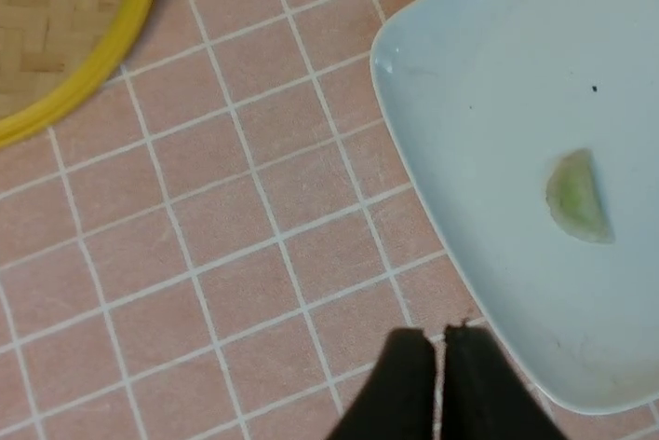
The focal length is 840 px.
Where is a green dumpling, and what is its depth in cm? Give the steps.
Location: (571, 194)
Edge pixels: (563, 157), (585, 240)
Span in the image = √((585 − 563)² + (240 − 157)²) = 86 px
Real span ≈ 4.4 cm
Depth = focal length × real span / span in the image = 840 × 4.4 / 86 = 43.0 cm
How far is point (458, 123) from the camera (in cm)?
44.2
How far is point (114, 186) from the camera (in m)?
0.448
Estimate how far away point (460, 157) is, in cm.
43.8
